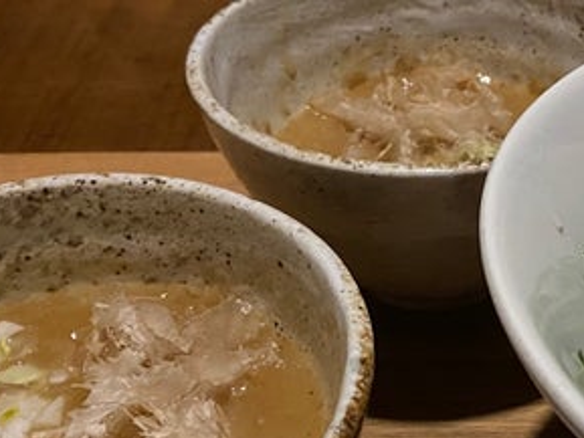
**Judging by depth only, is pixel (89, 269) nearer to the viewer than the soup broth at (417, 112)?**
yes

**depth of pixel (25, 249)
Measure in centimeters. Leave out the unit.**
44.7

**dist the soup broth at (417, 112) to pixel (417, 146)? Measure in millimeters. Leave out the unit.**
18

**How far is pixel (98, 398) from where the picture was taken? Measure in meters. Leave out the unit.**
0.420

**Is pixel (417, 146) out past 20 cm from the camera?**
yes

